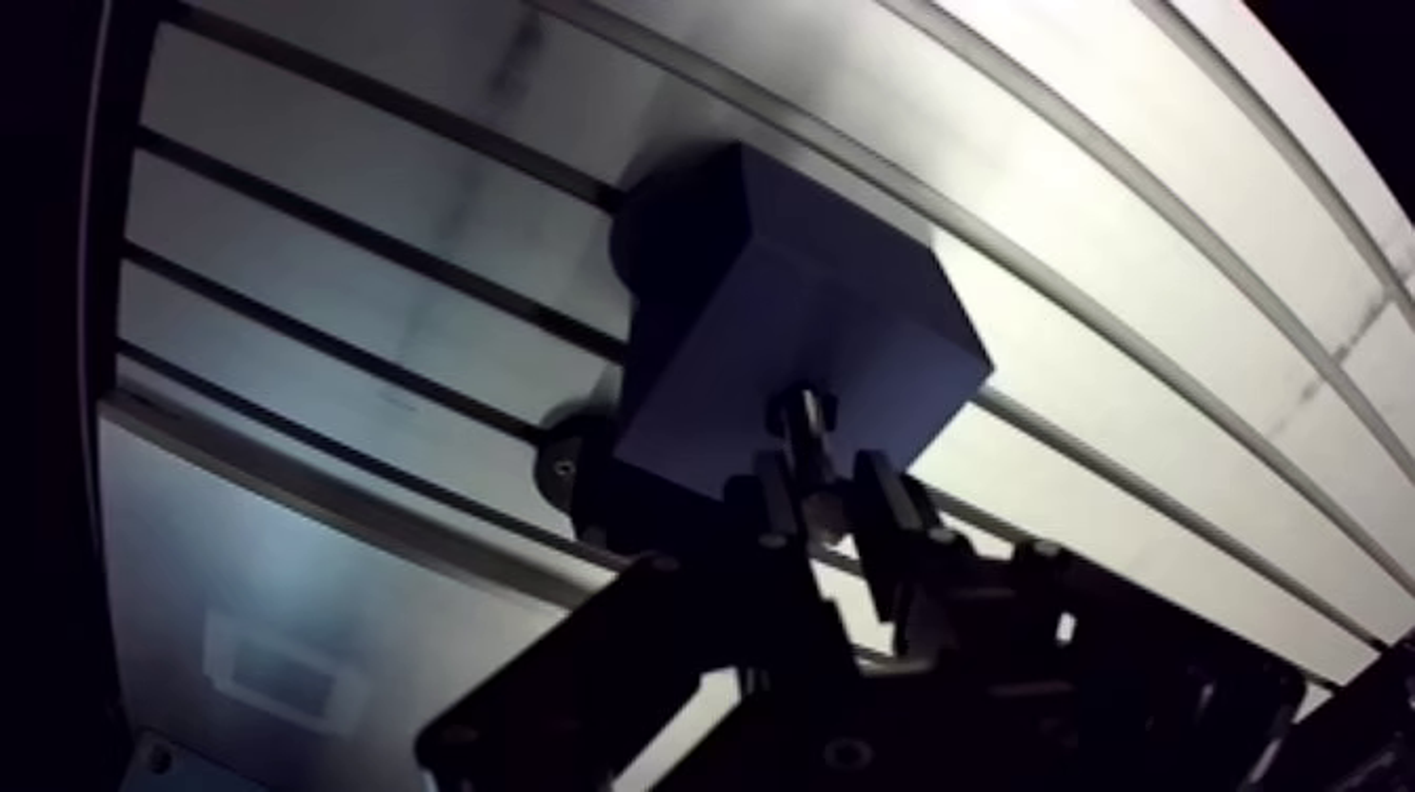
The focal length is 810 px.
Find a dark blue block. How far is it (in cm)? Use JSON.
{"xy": [792, 295], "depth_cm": 18.8}
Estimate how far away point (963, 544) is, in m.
0.14
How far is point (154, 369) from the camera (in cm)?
29.4
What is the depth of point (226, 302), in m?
0.27
